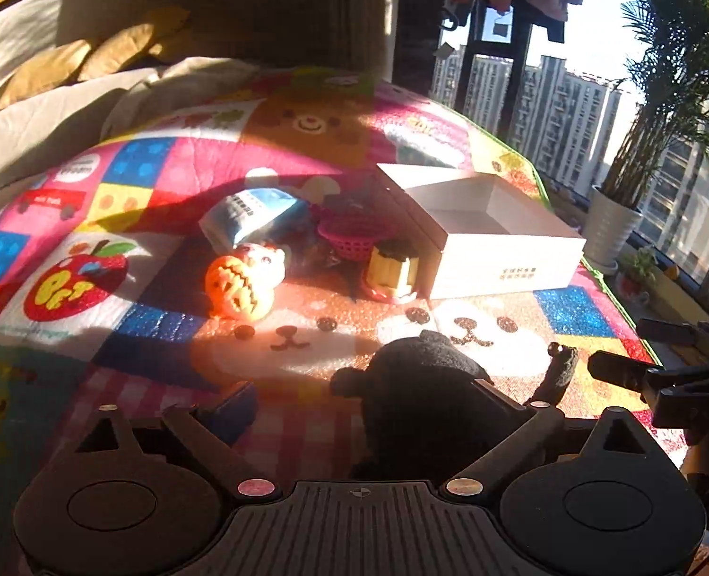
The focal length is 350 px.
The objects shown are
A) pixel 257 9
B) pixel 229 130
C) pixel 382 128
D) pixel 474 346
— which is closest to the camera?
pixel 474 346

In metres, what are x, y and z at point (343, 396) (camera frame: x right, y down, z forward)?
(-0.007, 0.070, 0.223)

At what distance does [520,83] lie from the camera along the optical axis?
222.5cm

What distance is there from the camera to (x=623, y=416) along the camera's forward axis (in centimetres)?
7.4

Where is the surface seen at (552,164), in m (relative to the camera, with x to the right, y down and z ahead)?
(1.482, -0.945, 2.248)

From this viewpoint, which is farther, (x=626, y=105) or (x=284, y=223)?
(x=626, y=105)

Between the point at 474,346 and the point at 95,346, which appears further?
the point at 474,346

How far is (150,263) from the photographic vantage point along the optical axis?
311mm

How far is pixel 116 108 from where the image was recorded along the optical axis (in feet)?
2.30

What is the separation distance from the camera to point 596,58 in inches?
60.07

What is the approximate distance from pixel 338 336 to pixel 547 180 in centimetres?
246.0

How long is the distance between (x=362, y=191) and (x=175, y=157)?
27.8 centimetres

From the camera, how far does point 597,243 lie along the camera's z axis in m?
1.53

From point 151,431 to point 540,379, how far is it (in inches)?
10.67

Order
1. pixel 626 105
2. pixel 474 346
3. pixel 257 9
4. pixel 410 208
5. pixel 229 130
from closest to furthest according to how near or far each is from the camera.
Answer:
1. pixel 474 346
2. pixel 410 208
3. pixel 229 130
4. pixel 257 9
5. pixel 626 105

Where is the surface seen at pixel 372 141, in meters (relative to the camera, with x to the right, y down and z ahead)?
(0.028, -0.229, 0.523)

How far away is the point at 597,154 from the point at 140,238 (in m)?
2.63

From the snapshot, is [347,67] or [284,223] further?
[347,67]

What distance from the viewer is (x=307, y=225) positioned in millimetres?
357

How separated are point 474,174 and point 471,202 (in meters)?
0.04

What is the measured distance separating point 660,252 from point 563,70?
147.6cm

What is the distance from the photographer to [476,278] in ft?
1.05

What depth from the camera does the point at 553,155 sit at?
2225mm
